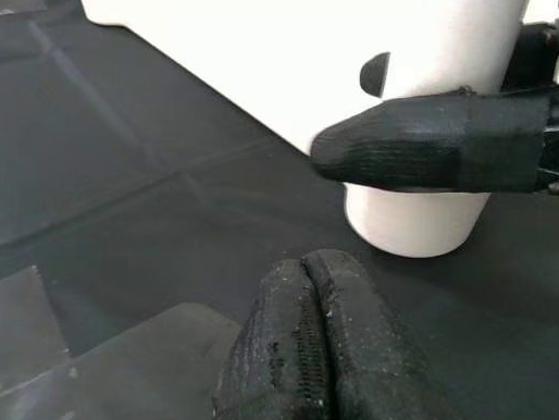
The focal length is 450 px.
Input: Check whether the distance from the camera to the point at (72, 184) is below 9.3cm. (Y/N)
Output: N.
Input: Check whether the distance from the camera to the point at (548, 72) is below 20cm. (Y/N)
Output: Y.
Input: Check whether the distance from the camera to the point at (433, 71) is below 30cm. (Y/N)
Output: Y.
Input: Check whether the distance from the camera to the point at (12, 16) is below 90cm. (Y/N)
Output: Y.
